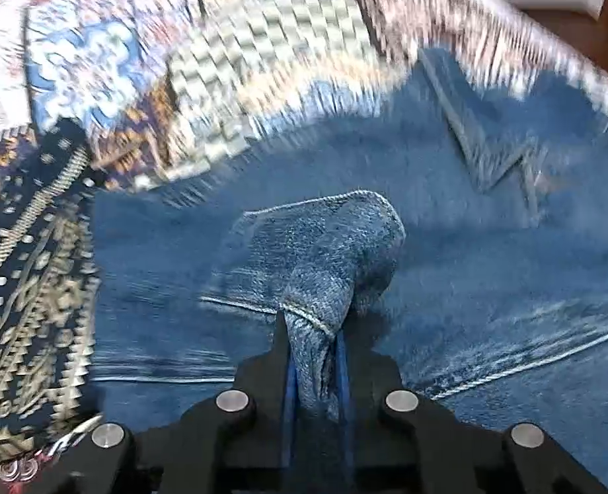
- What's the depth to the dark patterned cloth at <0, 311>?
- 22.3 cm
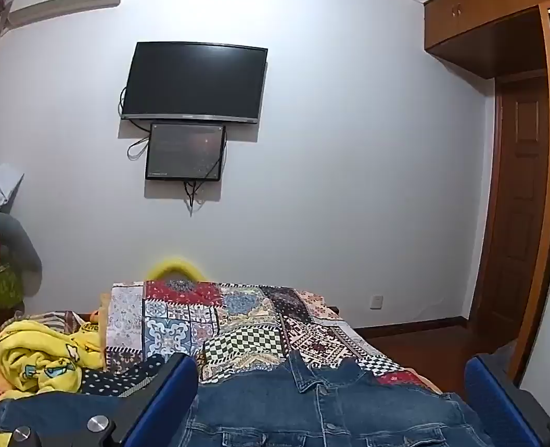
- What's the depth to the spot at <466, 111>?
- 194.8 cm
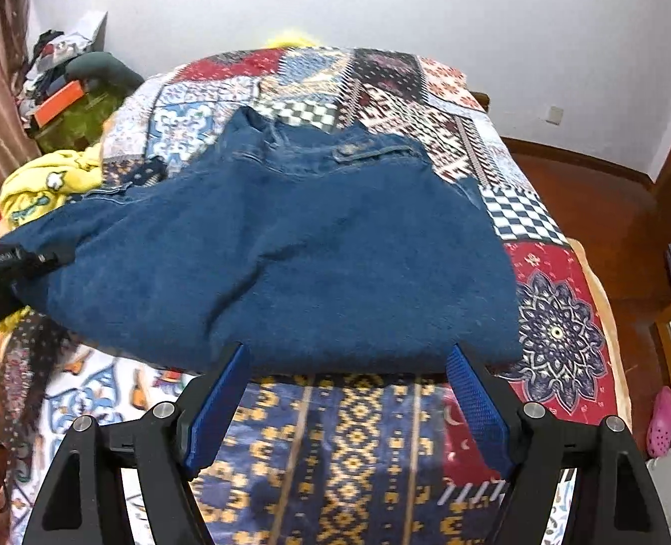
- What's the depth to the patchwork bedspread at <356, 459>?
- 15.6 cm
